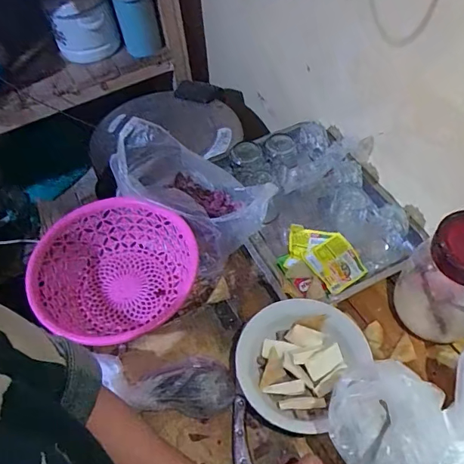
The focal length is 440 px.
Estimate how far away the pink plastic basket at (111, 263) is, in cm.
74.2
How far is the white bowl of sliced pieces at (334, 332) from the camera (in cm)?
64.1
